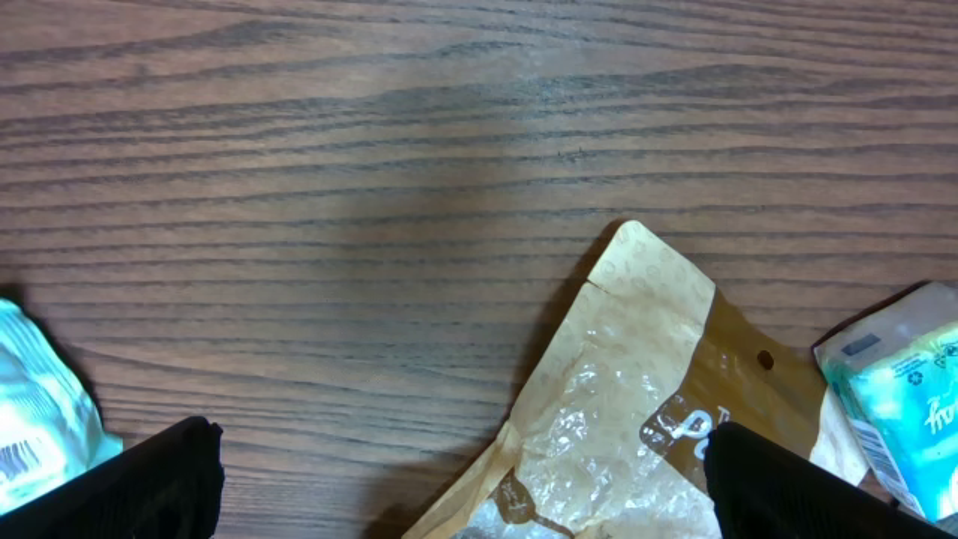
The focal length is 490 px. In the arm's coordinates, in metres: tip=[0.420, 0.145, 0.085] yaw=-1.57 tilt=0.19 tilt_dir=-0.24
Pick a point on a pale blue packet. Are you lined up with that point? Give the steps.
Pale blue packet: pixel (886, 358)
Where the gripper would land: (464, 302)
Error right in the picture ~ 0.144 m
Error up in the picture ~ -0.012 m
Picture right, in the arm's axes = (cos(yaw), sin(yaw)) = (cos(-1.57), sin(-1.57)) = (0.001, -1.000)
Picture up, in the arm's axes = (-sin(yaw), cos(yaw)) = (1.000, 0.001)
Move = error right * picture right + error up * picture up = 0.144 * (0.001, -1.000) + (-0.012) * (1.000, 0.001) = (-0.012, -0.144) m
Goal = tip + move = (0.420, 0.145) + (-0.012, -0.144) = (0.408, 0.001) m
Length of the move = sqrt((-0.012)**2 + (-0.144)**2) = 0.144 m
Lined up (within 0.02 m)? 0.144 >= 0.02, so no
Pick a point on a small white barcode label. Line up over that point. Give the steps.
Small white barcode label: pixel (870, 436)
Where the gripper would land: (464, 302)
Error right in the picture ~ 0.151 m
Error up in the picture ~ -0.046 m
Picture right, in the arm's axes = (cos(yaw), sin(yaw)) = (cos(-1.57), sin(-1.57)) = (0.001, -1.000)
Picture up, in the arm's axes = (-sin(yaw), cos(yaw)) = (1.000, 0.001)
Move = error right * picture right + error up * picture up = 0.151 * (0.001, -1.000) + (-0.046) * (1.000, 0.001) = (-0.046, -0.151) m
Goal = tip + move = (0.420, 0.145) + (-0.046, -0.151) = (0.374, -0.006) m
Length of the move = sqrt((-0.046)**2 + (-0.151)**2) = 0.158 m
Lined up before the move (within 0.02 m)? 0.158 >= 0.02, so no
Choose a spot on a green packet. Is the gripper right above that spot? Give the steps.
Green packet: pixel (54, 440)
Where the gripper would land: (464, 302)
Error right in the picture ~ -0.151 m
Error up in the picture ~ -0.049 m
Picture right, in the arm's axes = (cos(yaw), sin(yaw)) = (cos(-1.57), sin(-1.57)) = (0.001, -1.000)
Picture up, in the arm's axes = (-sin(yaw), cos(yaw)) = (1.000, 0.001)
Move = error right * picture right + error up * picture up = -0.151 * (0.001, -1.000) + (-0.049) * (1.000, 0.001) = (-0.049, 0.151) m
Goal = tip + move = (0.420, 0.145) + (-0.049, 0.151) = (0.371, 0.296) m
Length of the move = sqrt((-0.049)**2 + 0.151**2) = 0.159 m
Lined up (within 0.02 m)? 0.159 >= 0.02, so no
